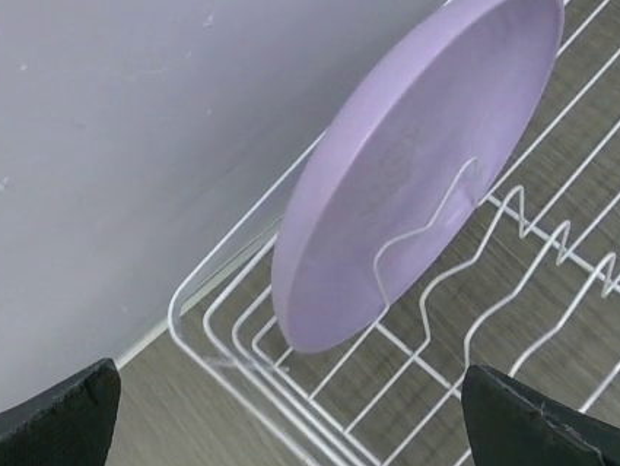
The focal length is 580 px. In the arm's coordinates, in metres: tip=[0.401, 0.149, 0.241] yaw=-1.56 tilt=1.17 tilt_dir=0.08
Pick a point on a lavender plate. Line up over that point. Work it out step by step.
Lavender plate: pixel (451, 98)
Spot straight below the gripper: (353, 435)
Offset right in the picture ≈ 0.059 m
Offset up in the picture ≈ 0.145 m
Picture right, in the arm's axes = (cos(yaw), sin(yaw)) = (cos(-1.56), sin(-1.56)) = (0.011, -1.000)
Picture up, in the arm's axes = (-sin(yaw), cos(yaw)) = (1.000, 0.011)
Move = offset right · picture right + offset up · picture up = 0.059 · (0.011, -1.000) + 0.145 · (1.000, 0.011) = (0.146, -0.057) m
Target = tip + move = (0.401, 0.149) + (0.146, -0.057) = (0.547, 0.092) m
Distance to move = √(0.146² + (-0.057)²) = 0.157 m
Lined up before the move (within 0.02 m)? 0.157 ≥ 0.02, so no
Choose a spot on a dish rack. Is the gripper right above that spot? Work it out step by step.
Dish rack: pixel (607, 275)
Spot straight below the gripper: (353, 435)
Offset right in the picture ≈ 0.157 m
Offset up in the picture ≈ 0.090 m
Picture right, in the arm's axes = (cos(yaw), sin(yaw)) = (cos(-1.56), sin(-1.56)) = (0.011, -1.000)
Picture up, in the arm's axes = (-sin(yaw), cos(yaw)) = (1.000, 0.011)
Move = offset right · picture right + offset up · picture up = 0.157 · (0.011, -1.000) + 0.090 · (1.000, 0.011) = (0.092, -0.156) m
Target = tip + move = (0.401, 0.149) + (0.092, -0.156) = (0.493, -0.007) m
Distance to move = √(0.092² + (-0.156)²) = 0.181 m
Lined up (within 0.02 m)? 0.181 ≥ 0.02, so no
